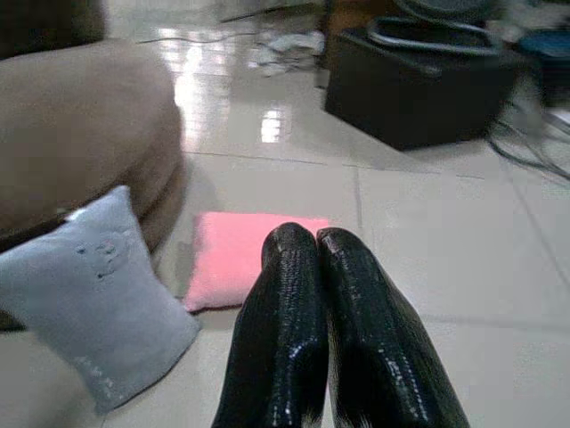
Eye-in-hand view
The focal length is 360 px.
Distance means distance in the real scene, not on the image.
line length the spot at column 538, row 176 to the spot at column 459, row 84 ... 41 centimetres
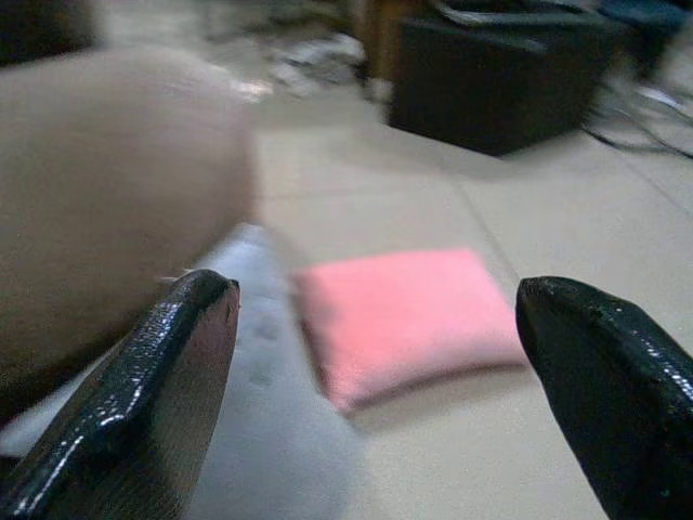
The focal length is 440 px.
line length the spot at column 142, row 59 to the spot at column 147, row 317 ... 78 centimetres
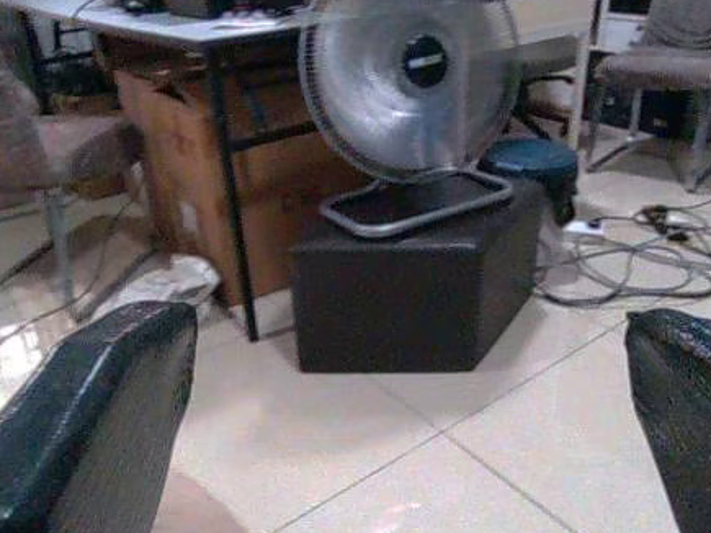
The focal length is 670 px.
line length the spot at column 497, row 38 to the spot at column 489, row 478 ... 79 centimetres
